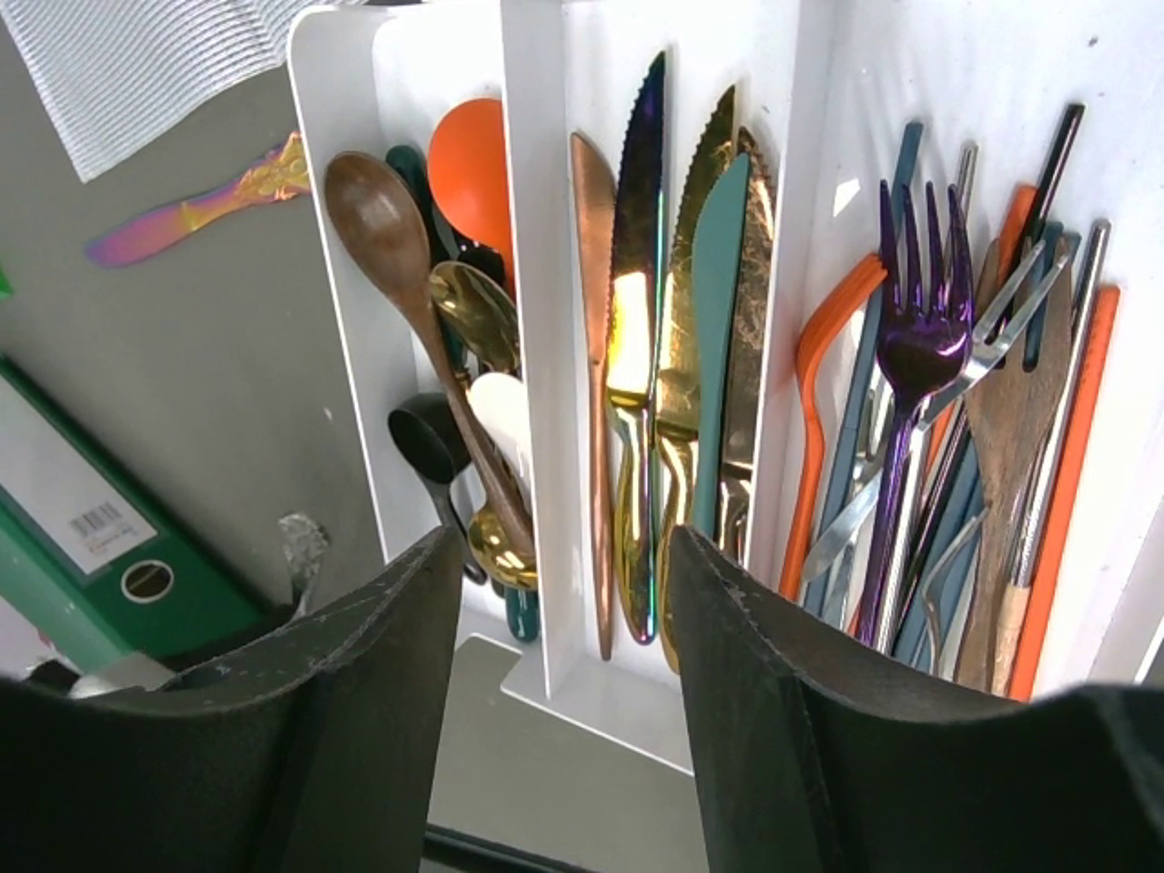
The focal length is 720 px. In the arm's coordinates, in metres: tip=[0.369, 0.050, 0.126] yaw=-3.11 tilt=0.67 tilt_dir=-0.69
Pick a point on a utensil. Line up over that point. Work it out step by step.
Utensil: at (370, 204)
Spot straight below the gripper: (729, 389)
Gap right in the picture: about -0.121 m
Gap up in the picture: about 0.050 m
Picture right, in the arm's axes = (cos(yaw), sin(yaw)) = (cos(-3.11), sin(-3.11)) = (-1.000, -0.032)
Picture up, in the arm's axes = (-sin(yaw), cos(yaw)) = (0.032, -1.000)
Move = gap right * picture right + gap up * picture up = -0.121 * (-1.000, -0.032) + 0.050 * (0.032, -1.000) = (0.123, -0.046) m
New position = tip + move = (0.369, 0.050) + (0.123, -0.046) = (0.492, 0.004) m
Distance to move = sqrt(0.123^2 + (-0.046)^2) = 0.131 m
Lined up already (within 0.02 m)? 0.131 >= 0.02, so no
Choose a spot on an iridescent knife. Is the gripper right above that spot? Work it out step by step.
Iridescent knife: at (277, 177)
Spot straight below the gripper: (729, 389)
Gap right in the picture: about -0.204 m
Gap up in the picture: about 0.052 m
Picture right, in the arm's axes = (cos(yaw), sin(yaw)) = (cos(-3.11), sin(-3.11)) = (-1.000, -0.032)
Picture up, in the arm's axes = (-sin(yaw), cos(yaw)) = (0.032, -1.000)
Move = gap right * picture right + gap up * picture up = -0.204 * (-1.000, -0.032) + 0.052 * (0.032, -1.000) = (0.206, -0.045) m
New position = tip + move = (0.369, 0.050) + (0.206, -0.045) = (0.575, 0.005) m
Distance to move = sqrt(0.206^2 + (-0.045)^2) = 0.211 m
Lined up (within 0.02 m)? 0.211 >= 0.02, so no
